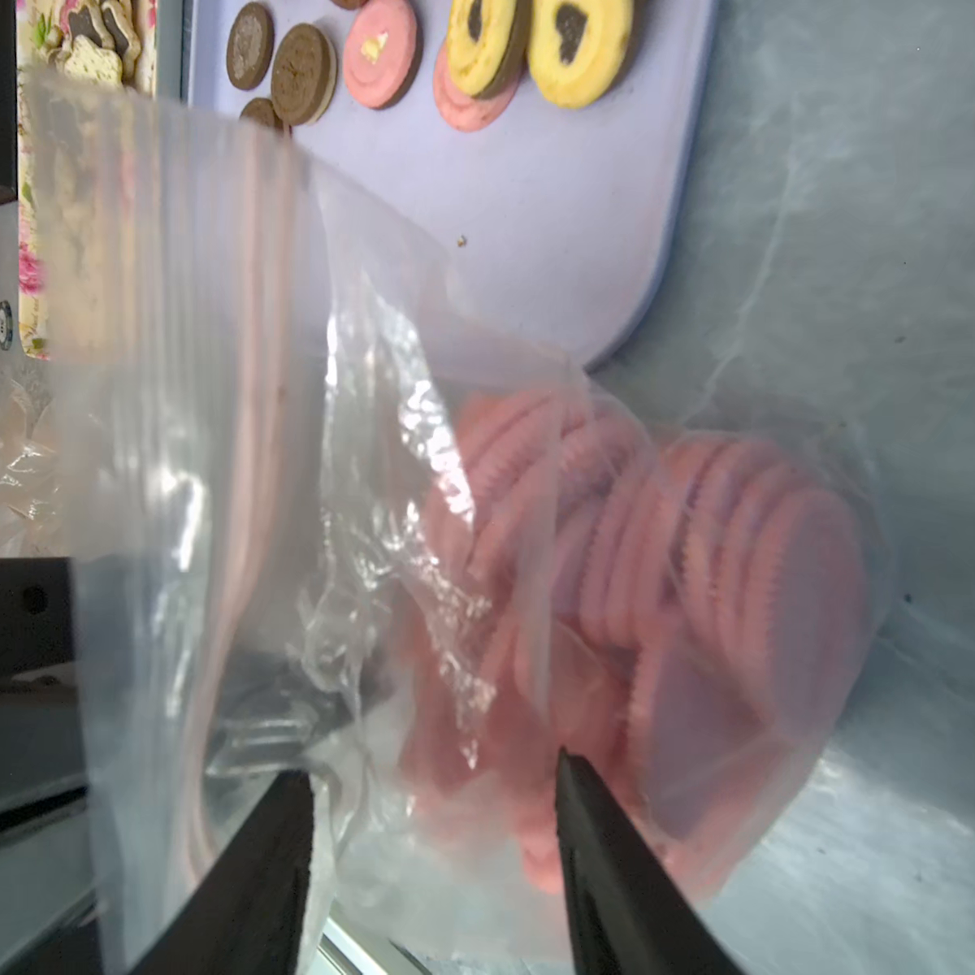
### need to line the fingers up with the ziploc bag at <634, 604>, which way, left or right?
right

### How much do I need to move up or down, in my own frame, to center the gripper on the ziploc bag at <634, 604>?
up: 0.9 inches

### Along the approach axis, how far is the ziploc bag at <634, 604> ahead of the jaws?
0.7 inches

